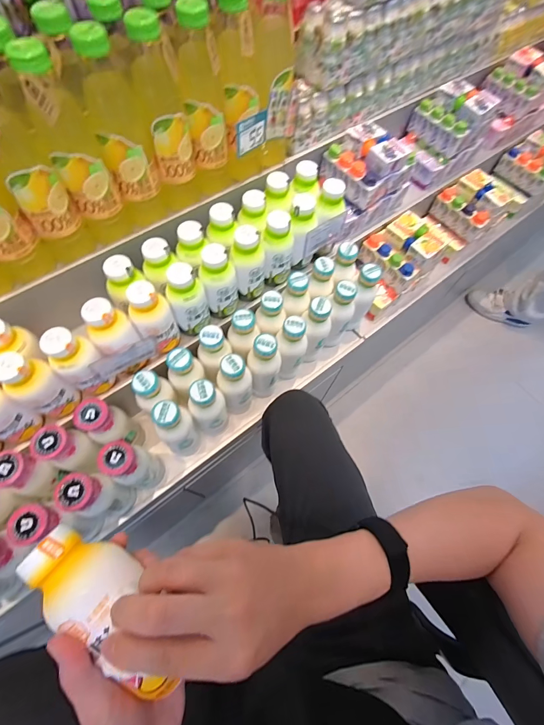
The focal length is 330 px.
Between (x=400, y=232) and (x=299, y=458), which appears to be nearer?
(x=299, y=458)

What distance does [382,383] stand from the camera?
1.42 m

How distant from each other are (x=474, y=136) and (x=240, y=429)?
911mm

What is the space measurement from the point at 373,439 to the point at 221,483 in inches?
26.32

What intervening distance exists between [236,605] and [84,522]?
0.41 metres

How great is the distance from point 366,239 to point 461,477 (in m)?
1.17

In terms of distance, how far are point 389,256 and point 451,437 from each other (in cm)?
106.9

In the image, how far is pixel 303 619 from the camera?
0.24m

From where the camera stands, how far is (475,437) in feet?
4.85

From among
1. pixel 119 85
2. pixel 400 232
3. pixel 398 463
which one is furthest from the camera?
pixel 398 463

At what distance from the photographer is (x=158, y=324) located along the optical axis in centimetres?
51.2

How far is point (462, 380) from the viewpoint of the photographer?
1.53 meters

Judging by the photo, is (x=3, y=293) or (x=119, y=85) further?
(x=3, y=293)

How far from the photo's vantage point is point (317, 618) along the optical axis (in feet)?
0.80

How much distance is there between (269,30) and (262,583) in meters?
0.69

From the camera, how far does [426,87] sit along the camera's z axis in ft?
2.57

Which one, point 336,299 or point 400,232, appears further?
point 400,232

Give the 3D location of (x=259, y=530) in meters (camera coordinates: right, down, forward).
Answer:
(-0.036, 0.494, 0.973)

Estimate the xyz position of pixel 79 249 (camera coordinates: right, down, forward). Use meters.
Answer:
(-0.314, -0.185, 0.540)

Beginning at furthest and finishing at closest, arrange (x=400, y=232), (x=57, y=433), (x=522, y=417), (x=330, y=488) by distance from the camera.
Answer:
(x=522, y=417)
(x=400, y=232)
(x=330, y=488)
(x=57, y=433)

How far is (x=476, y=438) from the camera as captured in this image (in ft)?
4.85

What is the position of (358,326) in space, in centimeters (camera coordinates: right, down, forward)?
(20.4, -8.5, 78.0)

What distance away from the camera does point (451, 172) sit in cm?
85.9
